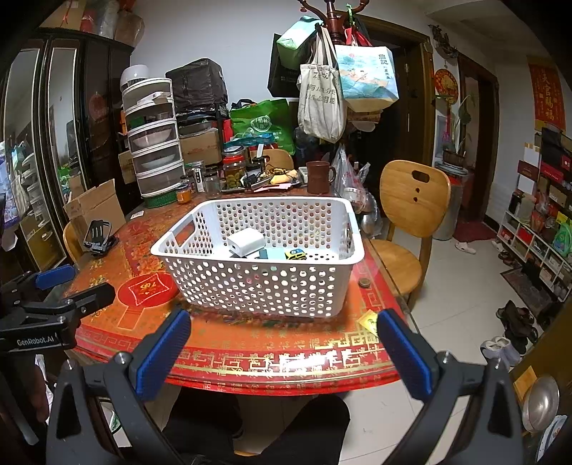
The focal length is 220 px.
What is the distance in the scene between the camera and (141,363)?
0.202ft

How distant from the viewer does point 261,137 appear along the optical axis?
125.2 cm

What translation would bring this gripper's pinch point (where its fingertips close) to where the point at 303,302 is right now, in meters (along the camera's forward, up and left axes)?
(0.169, -0.044, -0.029)

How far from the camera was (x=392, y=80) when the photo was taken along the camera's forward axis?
675 mm

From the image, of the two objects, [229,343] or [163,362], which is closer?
[163,362]

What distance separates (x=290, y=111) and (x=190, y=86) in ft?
2.257

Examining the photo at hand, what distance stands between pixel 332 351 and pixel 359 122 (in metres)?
1.077

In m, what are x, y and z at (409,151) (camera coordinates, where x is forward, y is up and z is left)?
(1.924, 1.008, -1.376)

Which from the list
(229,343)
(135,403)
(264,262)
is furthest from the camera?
(229,343)

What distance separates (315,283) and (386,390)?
38.48 inches

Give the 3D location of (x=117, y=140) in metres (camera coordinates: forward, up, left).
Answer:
(1.096, 0.740, 1.163)

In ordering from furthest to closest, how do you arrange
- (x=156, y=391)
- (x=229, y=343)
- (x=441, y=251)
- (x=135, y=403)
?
(x=441, y=251)
(x=229, y=343)
(x=156, y=391)
(x=135, y=403)

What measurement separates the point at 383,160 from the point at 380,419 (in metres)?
1.404

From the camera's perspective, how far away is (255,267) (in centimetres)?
26.9

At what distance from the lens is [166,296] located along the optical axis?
40.0 centimetres

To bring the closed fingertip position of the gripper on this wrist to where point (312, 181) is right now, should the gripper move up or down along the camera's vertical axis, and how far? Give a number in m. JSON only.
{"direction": "up", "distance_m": 0.282}

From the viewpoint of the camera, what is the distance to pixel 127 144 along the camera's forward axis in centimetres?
114.7

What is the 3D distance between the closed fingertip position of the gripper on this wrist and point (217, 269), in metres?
0.175

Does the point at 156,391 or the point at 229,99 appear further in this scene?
the point at 229,99

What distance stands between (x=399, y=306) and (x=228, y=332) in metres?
0.291

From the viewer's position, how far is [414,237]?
1818 millimetres

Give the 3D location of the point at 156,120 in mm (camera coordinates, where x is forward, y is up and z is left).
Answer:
(749, 563, 565)

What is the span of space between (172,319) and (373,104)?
107.8 cm

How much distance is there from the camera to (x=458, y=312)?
1.094 metres

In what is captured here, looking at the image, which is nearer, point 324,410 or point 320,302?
point 320,302

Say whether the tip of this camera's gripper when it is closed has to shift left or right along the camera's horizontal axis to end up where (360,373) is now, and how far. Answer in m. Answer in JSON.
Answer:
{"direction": "right", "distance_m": 0.106}

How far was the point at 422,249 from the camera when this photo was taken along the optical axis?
39.59 inches
